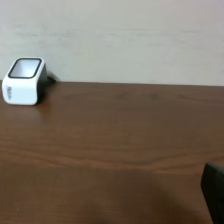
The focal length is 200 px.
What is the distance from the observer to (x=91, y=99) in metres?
0.522

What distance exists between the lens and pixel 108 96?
0.539 metres

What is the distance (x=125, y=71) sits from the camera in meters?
0.594

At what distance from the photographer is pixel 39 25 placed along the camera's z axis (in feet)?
1.749

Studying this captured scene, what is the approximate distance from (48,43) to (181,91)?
0.397 meters

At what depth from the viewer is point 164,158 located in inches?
13.61

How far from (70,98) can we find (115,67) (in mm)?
164

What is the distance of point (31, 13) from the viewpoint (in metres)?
0.519

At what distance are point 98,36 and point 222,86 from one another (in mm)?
385

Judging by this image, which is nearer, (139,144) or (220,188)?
(220,188)

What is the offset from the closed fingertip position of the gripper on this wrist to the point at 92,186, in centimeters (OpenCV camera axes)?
(-2.0, 7.3, 19.7)

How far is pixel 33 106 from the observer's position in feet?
1.595

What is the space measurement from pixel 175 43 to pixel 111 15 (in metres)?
0.185

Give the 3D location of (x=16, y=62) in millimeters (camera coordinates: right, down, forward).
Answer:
(-250, -129, 508)

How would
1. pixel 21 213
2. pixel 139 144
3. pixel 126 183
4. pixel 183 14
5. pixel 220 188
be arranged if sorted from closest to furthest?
1. pixel 220 188
2. pixel 21 213
3. pixel 126 183
4. pixel 139 144
5. pixel 183 14

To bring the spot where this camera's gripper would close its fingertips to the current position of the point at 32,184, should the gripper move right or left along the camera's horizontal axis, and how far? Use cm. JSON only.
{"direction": "left", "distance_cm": 11.0}

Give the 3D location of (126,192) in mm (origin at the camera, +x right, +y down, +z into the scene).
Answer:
(20, 113, 285)

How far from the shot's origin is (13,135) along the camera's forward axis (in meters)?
0.385

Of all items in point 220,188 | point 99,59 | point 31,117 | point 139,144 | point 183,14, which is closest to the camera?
point 220,188

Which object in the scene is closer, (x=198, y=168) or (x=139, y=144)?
(x=198, y=168)

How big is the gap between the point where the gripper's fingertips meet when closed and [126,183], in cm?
21.8

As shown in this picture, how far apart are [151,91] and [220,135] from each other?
0.703ft

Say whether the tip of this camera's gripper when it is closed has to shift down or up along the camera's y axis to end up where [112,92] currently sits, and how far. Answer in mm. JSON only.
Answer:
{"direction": "up", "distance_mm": 88}

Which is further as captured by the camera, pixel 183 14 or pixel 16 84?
pixel 183 14

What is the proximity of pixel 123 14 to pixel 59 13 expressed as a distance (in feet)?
0.549

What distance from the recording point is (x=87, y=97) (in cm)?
53.2

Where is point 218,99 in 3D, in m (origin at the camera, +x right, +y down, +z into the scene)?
(0.269, -0.031, 0.535)
